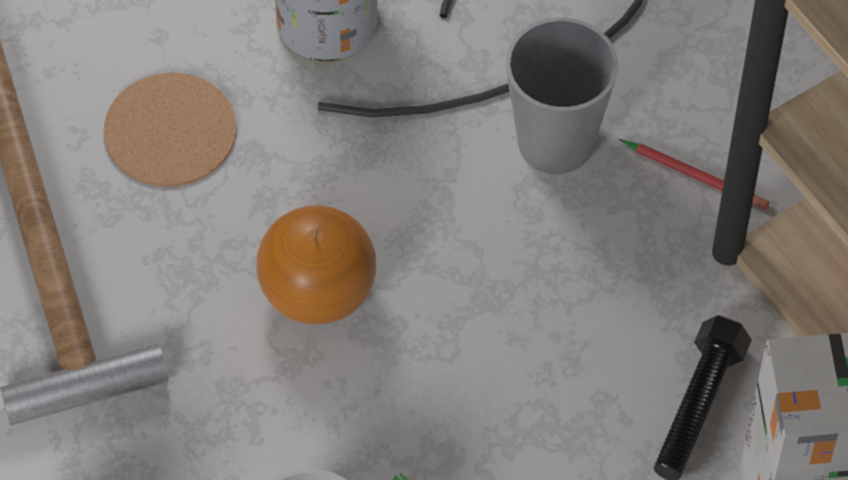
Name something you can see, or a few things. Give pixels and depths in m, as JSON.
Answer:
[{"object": "pen", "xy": [687, 169], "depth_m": 2.154}, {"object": "coaster", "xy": [170, 129], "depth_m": 2.172}]

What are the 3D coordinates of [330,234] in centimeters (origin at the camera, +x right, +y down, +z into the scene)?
(-6.3, -0.4, 204.6)

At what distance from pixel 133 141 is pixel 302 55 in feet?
0.456

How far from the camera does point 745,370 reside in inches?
81.89

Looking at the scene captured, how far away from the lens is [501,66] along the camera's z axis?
220.6 cm

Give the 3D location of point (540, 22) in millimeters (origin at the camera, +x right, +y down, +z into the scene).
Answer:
(80, -150, 2104)

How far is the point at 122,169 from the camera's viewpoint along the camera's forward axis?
2156mm

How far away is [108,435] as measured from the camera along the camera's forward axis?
2052 millimetres

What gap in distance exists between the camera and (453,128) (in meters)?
2.179

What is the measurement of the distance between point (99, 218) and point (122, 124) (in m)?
0.077

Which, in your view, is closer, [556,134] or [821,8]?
[821,8]

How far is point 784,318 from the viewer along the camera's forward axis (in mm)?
2098

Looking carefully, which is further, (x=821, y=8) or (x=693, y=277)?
(x=693, y=277)

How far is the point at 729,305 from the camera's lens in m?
2.106

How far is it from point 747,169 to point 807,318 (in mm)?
134

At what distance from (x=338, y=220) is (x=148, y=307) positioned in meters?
0.152

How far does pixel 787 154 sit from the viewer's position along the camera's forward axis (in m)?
1.971

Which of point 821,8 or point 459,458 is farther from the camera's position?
point 459,458
